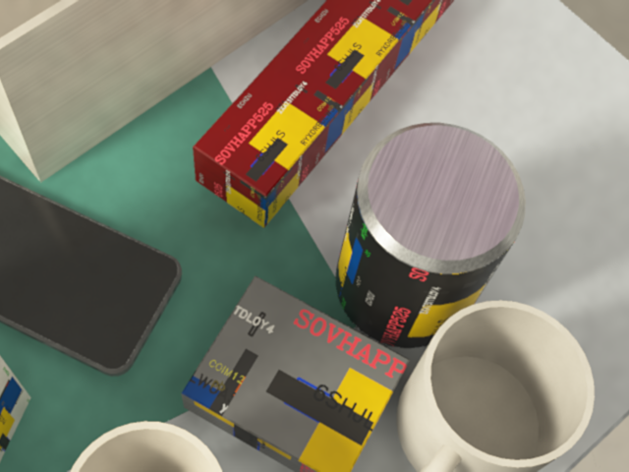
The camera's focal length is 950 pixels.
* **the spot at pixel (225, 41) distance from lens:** 55.5 cm
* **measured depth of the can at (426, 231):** 40.6 cm
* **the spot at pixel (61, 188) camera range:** 52.3 cm
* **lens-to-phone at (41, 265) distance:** 49.5 cm
